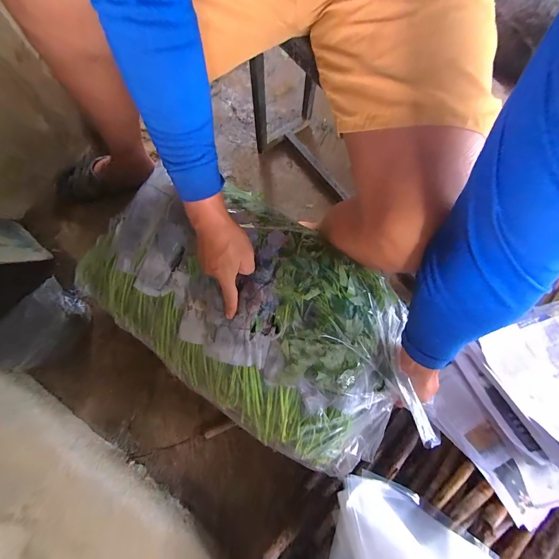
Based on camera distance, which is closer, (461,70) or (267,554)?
(461,70)

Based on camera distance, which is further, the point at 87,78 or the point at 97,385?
the point at 97,385

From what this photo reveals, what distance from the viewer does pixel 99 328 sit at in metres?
0.728

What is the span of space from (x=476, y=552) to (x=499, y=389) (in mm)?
284

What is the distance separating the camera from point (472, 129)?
0.918 feet

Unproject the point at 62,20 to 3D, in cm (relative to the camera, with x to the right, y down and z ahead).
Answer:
(-31.6, -37.7, 40.8)

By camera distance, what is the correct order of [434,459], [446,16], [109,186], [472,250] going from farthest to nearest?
1. [109,186]
2. [434,459]
3. [446,16]
4. [472,250]

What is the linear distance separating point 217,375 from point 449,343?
1.219ft

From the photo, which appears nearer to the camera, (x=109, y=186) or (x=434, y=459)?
(x=434, y=459)

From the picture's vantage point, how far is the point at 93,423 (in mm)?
688

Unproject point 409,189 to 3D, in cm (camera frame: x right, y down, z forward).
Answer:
(13.8, -9.6, 29.7)

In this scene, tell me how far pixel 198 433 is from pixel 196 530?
185mm

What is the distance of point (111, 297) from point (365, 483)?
0.614 meters

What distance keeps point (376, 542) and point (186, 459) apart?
43.6cm

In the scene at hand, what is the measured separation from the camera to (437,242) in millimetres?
265

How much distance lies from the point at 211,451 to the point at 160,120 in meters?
0.697

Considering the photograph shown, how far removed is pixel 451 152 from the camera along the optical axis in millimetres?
281

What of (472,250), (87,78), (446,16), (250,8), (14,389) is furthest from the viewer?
(14,389)

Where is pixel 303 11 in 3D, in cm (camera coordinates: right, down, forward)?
(3.1, -35.8, 37.4)

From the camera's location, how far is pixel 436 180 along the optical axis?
284mm

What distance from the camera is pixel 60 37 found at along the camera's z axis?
42.6 cm

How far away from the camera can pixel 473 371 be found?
0.600 metres

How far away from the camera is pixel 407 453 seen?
0.576 metres
